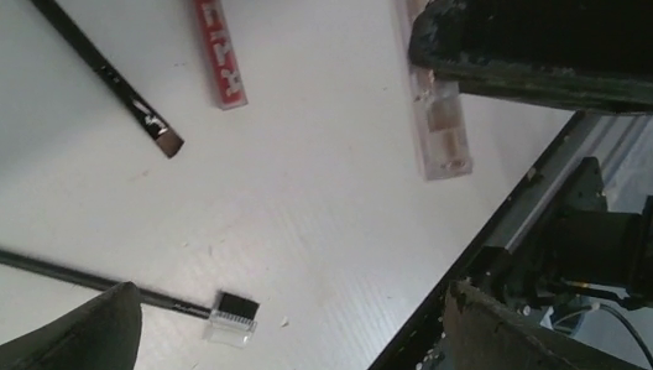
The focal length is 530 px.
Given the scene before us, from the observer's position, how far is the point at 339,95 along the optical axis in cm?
31.0

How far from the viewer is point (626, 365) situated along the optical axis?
0.088m

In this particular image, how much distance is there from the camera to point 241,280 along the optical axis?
0.264 metres

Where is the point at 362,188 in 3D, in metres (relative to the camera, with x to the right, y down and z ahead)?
(0.021, 0.003, 0.324)

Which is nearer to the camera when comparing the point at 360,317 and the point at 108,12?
the point at 108,12

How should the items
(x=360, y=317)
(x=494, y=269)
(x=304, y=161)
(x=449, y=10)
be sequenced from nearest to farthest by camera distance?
(x=449, y=10)
(x=304, y=161)
(x=360, y=317)
(x=494, y=269)

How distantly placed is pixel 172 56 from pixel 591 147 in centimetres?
43.0

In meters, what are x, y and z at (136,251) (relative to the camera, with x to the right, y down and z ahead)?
(-0.083, 0.029, 0.226)

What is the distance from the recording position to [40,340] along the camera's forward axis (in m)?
0.095

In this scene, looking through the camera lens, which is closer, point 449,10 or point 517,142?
point 449,10

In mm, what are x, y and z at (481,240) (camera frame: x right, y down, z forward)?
(119, 44, 415)

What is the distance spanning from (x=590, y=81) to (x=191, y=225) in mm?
176

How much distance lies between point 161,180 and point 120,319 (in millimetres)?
119

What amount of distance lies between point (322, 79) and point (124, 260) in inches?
5.75

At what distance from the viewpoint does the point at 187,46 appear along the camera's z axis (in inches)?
9.61

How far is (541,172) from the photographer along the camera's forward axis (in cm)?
47.0

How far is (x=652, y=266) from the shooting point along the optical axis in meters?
0.382

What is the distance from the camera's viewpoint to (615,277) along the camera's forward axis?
417 millimetres

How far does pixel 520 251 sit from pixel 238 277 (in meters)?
0.259

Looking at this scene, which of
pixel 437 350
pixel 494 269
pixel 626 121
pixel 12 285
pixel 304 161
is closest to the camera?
pixel 12 285

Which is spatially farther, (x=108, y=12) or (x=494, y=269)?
(x=494, y=269)

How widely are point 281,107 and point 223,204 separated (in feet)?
0.202

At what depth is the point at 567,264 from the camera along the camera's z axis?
443 mm
